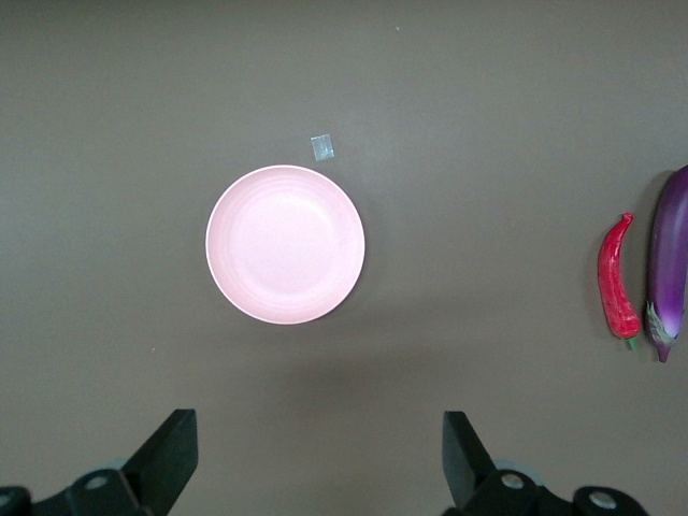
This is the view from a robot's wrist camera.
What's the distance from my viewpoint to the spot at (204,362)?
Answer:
about 21.9 inches
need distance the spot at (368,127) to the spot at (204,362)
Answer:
about 14.8 inches
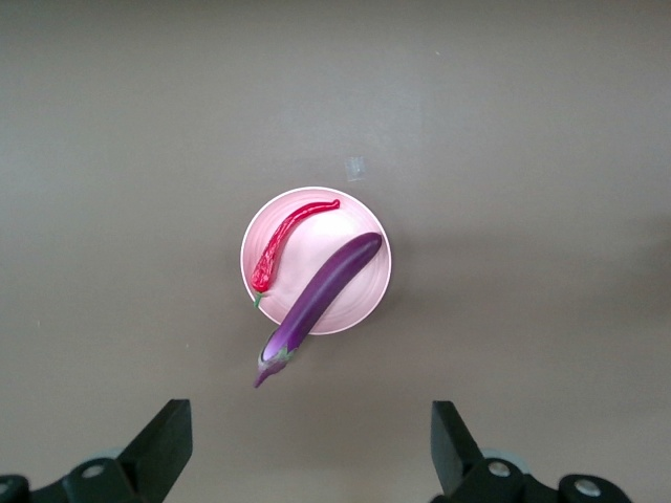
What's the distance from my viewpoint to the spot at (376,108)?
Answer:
about 20.3 inches
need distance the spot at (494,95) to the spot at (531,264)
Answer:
about 8.8 inches
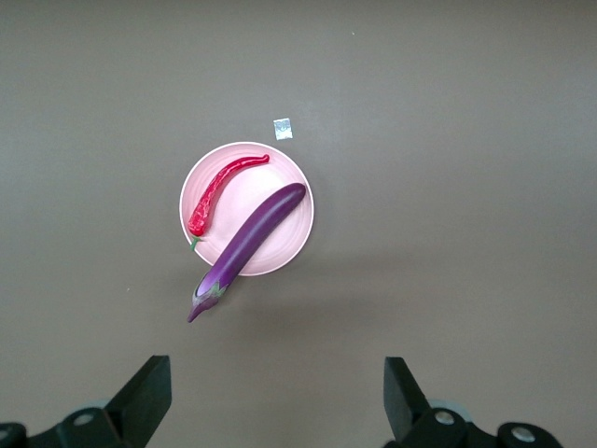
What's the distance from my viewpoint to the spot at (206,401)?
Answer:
about 23.3 inches
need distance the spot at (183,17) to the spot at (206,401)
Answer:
about 23.6 inches
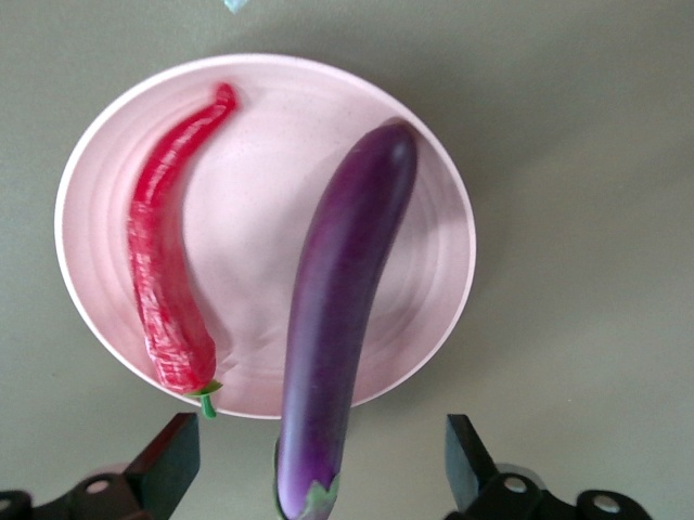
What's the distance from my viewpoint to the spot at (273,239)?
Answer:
about 8.5 inches
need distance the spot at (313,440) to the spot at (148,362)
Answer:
about 3.9 inches
